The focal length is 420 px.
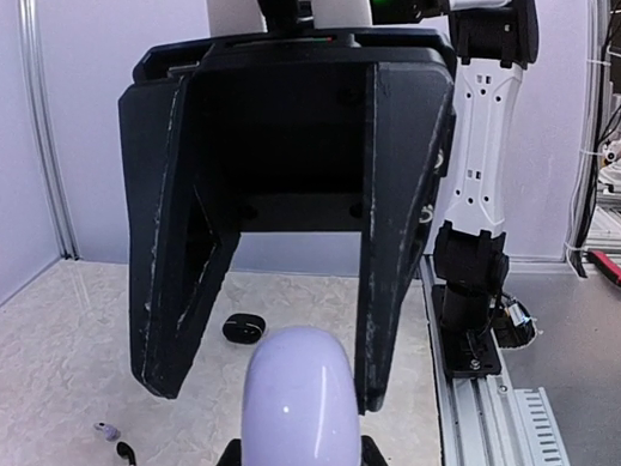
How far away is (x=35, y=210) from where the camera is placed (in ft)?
2.432

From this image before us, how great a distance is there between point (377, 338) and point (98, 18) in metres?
0.808

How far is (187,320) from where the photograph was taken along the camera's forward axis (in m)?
0.100

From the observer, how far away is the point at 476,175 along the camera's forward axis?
1.421ft

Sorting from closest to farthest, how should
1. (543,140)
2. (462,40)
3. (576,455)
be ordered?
(576,455)
(462,40)
(543,140)

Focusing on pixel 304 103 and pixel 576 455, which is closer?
pixel 304 103

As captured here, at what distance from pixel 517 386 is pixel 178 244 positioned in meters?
0.457

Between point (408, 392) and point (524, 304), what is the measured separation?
263 millimetres

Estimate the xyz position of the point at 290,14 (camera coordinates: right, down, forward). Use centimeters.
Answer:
(-0.5, -6.3, 11.1)

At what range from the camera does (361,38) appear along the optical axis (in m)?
0.113

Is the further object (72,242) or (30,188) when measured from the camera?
(72,242)

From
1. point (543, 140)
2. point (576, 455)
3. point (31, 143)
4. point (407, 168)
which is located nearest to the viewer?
point (407, 168)

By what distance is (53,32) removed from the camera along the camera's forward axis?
0.660m

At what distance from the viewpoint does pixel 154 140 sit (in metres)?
0.097

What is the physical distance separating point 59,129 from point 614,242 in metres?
1.186

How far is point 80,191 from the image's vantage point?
79.0cm

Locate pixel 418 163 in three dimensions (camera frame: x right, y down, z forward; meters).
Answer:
(0.023, -0.015, 0.088)

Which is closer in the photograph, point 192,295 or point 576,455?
point 192,295

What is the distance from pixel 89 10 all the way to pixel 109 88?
6.37 inches

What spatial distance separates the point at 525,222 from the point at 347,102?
0.687 metres

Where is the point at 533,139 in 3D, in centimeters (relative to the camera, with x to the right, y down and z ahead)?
(37.2, -15.7, 63.0)

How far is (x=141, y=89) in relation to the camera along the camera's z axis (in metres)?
0.103

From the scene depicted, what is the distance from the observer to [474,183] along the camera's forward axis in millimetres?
435
